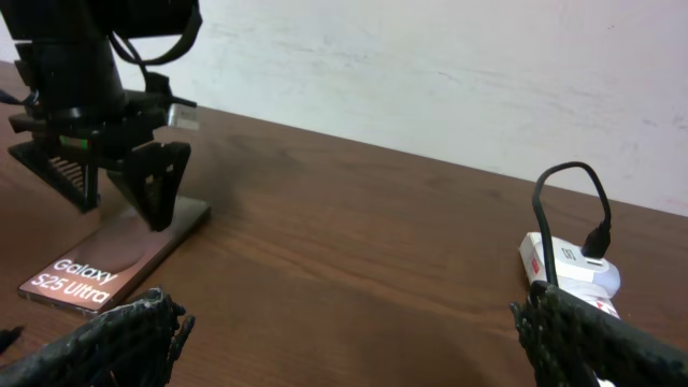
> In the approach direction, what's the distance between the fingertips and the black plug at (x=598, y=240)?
192 mm
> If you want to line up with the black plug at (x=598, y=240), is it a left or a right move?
right
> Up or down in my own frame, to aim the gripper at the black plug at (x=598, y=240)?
down
